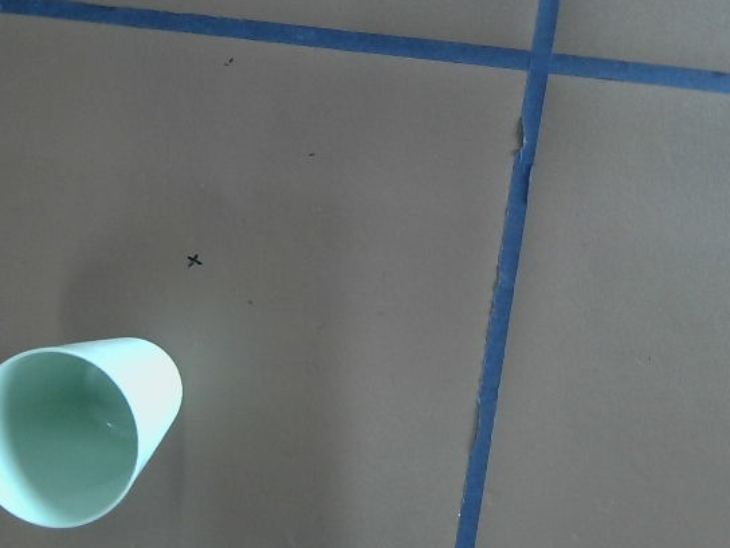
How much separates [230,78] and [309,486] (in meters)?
0.22

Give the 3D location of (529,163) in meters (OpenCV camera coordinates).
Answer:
(0.084, -0.056, 0.319)

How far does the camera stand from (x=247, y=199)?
326 millimetres

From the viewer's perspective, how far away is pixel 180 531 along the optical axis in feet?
1.12

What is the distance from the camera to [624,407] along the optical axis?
0.33 m

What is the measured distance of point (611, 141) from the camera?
1.037ft

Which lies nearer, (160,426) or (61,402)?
(160,426)

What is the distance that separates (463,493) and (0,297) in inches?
10.77

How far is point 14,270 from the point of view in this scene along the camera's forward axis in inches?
13.14

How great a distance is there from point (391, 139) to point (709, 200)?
16.3 cm

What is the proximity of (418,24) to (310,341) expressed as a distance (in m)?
0.17

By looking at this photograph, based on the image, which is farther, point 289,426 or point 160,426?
point 289,426

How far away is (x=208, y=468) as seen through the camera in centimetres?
33.8

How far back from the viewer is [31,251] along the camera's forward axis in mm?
333

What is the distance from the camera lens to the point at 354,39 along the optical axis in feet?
1.04

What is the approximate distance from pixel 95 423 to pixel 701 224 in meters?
0.33

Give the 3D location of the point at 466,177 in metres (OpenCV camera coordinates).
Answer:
(0.052, -0.049, 0.320)

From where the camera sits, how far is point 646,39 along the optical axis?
31.1 centimetres

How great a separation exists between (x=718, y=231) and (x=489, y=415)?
14.9 centimetres

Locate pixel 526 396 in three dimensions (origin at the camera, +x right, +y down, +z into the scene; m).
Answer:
(0.085, 0.064, 0.329)
